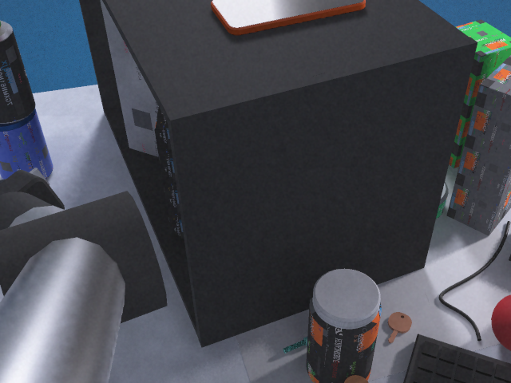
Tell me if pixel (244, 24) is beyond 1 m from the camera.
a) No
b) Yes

a) No

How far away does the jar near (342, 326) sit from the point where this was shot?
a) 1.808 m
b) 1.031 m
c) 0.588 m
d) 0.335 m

c) 0.588 m

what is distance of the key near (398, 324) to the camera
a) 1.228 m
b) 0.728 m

b) 0.728 m

